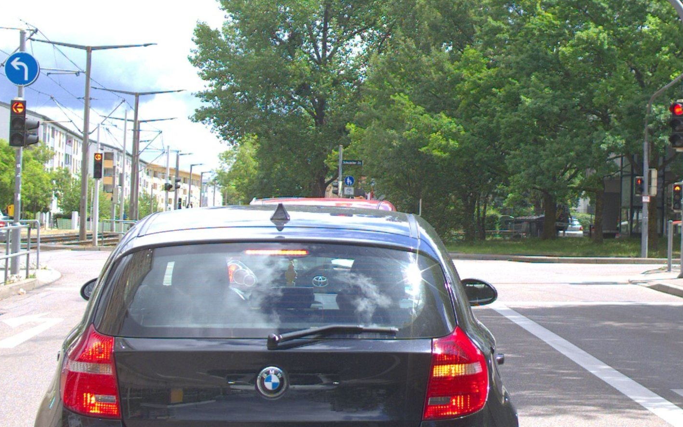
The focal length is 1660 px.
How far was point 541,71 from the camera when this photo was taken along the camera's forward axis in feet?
196

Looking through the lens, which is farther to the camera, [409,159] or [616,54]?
[409,159]

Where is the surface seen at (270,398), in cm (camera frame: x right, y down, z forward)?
(-23, 58, 528)

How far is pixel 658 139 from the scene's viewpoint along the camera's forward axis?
5563 cm

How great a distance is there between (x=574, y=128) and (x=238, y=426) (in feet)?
199

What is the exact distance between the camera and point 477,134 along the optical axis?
6386 centimetres

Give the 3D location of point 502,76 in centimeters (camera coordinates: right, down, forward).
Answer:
(629, -531, 6483)

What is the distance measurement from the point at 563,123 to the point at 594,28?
715cm

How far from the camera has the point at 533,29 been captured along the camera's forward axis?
223 ft

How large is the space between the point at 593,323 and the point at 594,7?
130ft

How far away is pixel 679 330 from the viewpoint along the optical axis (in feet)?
62.0

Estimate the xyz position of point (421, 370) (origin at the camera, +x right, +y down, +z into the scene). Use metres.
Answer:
(0.26, 0.51, 5.45)

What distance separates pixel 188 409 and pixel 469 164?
205 feet

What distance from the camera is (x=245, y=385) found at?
5.34 metres

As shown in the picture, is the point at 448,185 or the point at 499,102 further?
the point at 448,185

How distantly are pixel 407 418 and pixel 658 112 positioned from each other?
166ft

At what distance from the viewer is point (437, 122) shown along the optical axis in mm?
64625

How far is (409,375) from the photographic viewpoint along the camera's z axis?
5394 millimetres

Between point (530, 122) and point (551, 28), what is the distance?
3.79 meters

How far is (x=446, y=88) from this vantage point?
235ft

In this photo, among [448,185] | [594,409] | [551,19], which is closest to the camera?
[594,409]

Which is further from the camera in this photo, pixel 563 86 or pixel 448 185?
pixel 448 185

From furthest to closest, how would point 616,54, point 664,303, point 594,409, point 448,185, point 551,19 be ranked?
point 448,185, point 551,19, point 616,54, point 664,303, point 594,409
